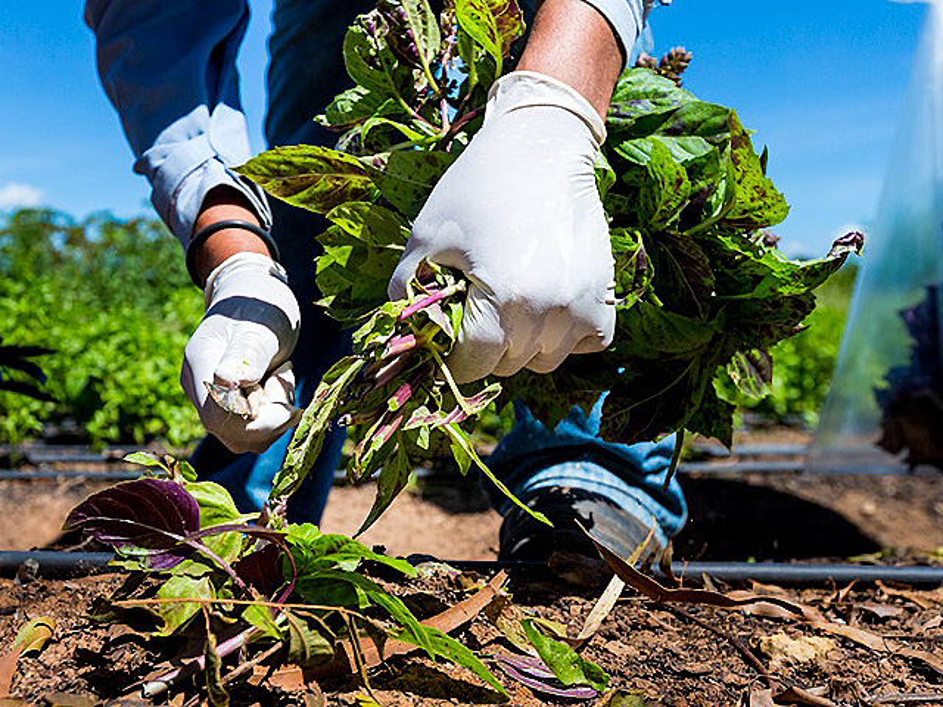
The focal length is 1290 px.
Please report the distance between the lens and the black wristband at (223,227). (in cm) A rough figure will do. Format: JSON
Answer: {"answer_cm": 94}
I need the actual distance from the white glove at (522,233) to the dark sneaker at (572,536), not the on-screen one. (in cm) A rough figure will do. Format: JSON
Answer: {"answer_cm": 26}
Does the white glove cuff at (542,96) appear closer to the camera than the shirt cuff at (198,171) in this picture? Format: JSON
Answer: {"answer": true}
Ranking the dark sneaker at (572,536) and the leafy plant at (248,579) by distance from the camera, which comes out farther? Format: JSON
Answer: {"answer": "dark sneaker"}
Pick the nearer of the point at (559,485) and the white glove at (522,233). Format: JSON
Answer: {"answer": "white glove at (522,233)"}
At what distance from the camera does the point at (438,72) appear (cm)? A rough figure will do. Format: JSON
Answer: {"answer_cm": 77}
